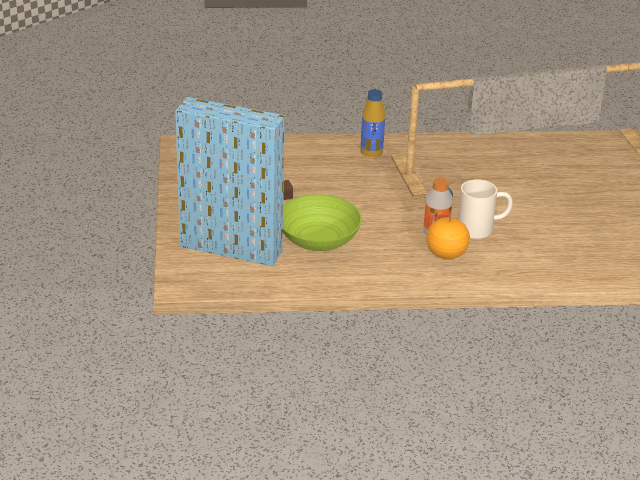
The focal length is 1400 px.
Is point column 205, row 426 nearer than 6 meters to the camera or not?
yes
Check: point column 195, row 152 nearer than 1 meter to camera?
no
How much distance separates the camera from point column 145, row 218? (Unit: m)
Estimated at 4.20 meters.
Tell me how far into the scene the bottle at column 437, row 203 sits, measured from the camera. (Unit: m)
2.69 meters.
Please compute the straight-line distance between the bottle at column 437, row 203 and the box at column 230, row 180. (Unit: m)
0.41 meters or so.
